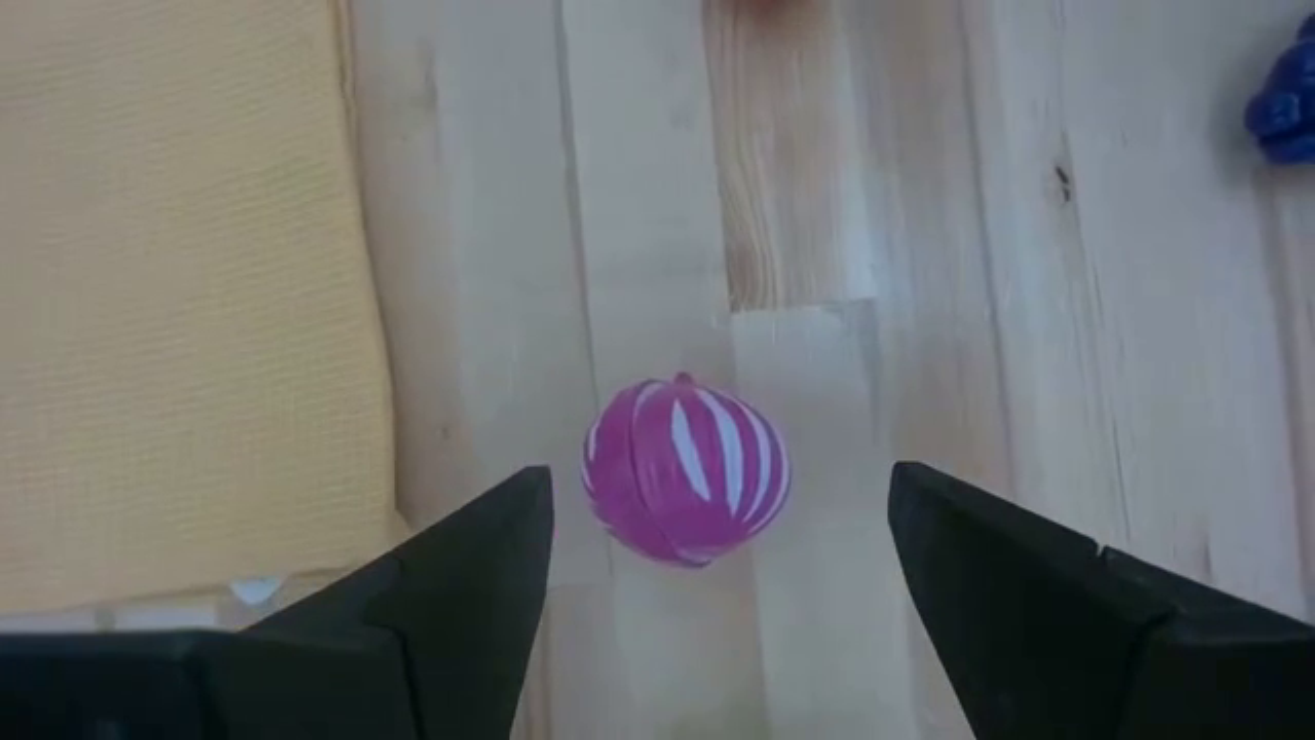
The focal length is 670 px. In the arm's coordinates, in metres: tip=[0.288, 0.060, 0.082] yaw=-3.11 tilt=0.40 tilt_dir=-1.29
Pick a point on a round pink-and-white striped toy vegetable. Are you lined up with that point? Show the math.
Round pink-and-white striped toy vegetable: at (685, 471)
Spot straight below the gripper: (727, 458)
Error right in the picture ~ -0.010 m
Error up in the picture ~ -0.003 m
Picture right, in the arm's axes = (cos(yaw), sin(yaw)) = (cos(-3.11), sin(-3.11)) = (-1.000, -0.032)
Picture up, in the arm's axes = (-sin(yaw), cos(yaw)) = (0.032, -1.000)
Move = error right * picture right + error up * picture up = -0.010 * (-1.000, -0.032) + (-0.003) * (0.032, -1.000) = (0.010, 0.003) m
New position = tip + move = (0.288, 0.060) + (0.010, 0.003) = (0.298, 0.063) m
Distance to move = sqrt(0.010**2 + 0.003**2) = 0.010 m
Lined up (within 0.02 m)? 0.010 < 0.02, so yes
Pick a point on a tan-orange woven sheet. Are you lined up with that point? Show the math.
Tan-orange woven sheet: at (185, 288)
Spot straight below the gripper: (727, 458)
Error right in the picture ~ -0.169 m
Error up in the picture ~ 0.047 m
Picture right, in the arm's axes = (cos(yaw), sin(yaw)) = (cos(-3.11), sin(-3.11)) = (-1.000, -0.032)
Picture up, in the arm's axes = (-sin(yaw), cos(yaw)) = (0.032, -1.000)
Move = error right * picture right + error up * picture up = -0.169 * (-1.000, -0.032) + 0.047 * (0.032, -1.000) = (0.171, -0.042) m
New position = tip + move = (0.288, 0.060) + (0.171, -0.042) = (0.459, 0.018) m
Distance to move = sqrt(0.171**2 + (-0.042)**2) = 0.176 m
Lined up (within 0.02 m)? 0.176 >= 0.02, so no
